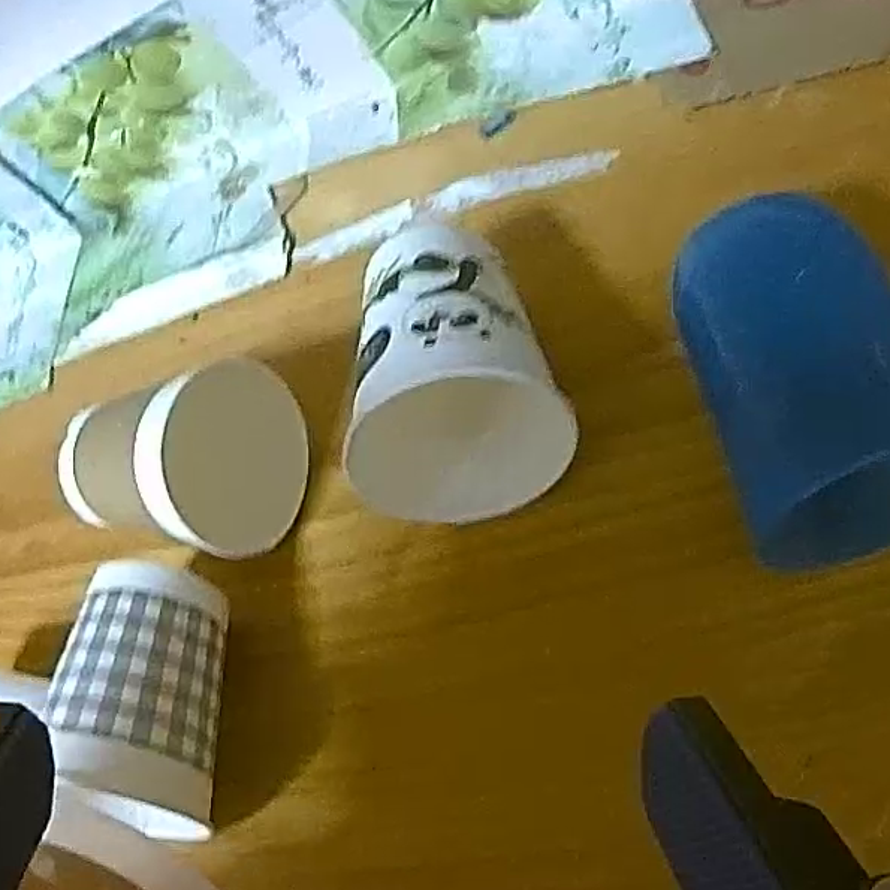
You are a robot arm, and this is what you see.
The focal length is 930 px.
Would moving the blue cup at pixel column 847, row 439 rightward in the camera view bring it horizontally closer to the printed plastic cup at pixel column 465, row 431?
no

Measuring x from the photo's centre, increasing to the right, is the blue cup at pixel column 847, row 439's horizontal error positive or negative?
positive

